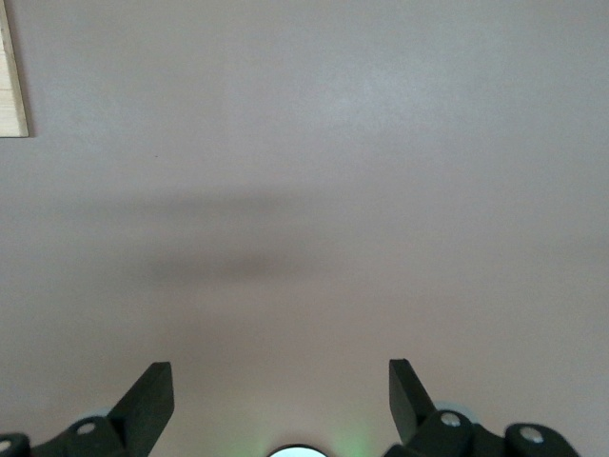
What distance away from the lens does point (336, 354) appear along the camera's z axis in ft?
2.039

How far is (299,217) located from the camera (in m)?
0.568

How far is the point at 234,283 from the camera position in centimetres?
59.4

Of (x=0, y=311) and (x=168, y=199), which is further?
(x=0, y=311)

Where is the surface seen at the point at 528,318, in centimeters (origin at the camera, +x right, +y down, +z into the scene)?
(36.7, 14.6, 60.4)

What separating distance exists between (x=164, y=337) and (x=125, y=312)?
0.076 meters

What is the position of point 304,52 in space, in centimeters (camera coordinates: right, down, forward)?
(-0.4, -24.8, 51.4)

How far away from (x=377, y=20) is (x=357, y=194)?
243 mm

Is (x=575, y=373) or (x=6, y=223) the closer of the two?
(x=6, y=223)

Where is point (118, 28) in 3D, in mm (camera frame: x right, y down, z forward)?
(-263, -282, 509)

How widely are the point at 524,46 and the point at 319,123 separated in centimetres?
30.5

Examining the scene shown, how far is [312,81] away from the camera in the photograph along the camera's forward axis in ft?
1.716

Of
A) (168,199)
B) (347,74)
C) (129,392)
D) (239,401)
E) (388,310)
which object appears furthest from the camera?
(239,401)

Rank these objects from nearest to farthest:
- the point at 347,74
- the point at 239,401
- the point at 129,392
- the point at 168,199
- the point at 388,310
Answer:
1. the point at 129,392
2. the point at 347,74
3. the point at 168,199
4. the point at 388,310
5. the point at 239,401

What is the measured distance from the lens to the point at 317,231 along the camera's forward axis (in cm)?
57.3

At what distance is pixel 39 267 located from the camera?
0.590 meters

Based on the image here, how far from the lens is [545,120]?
53.2 cm

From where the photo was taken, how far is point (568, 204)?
560 mm

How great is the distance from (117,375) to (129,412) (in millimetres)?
621

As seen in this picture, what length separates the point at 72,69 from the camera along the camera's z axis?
0.521m

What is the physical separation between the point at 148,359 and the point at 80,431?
0.589m

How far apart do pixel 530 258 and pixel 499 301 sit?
84mm
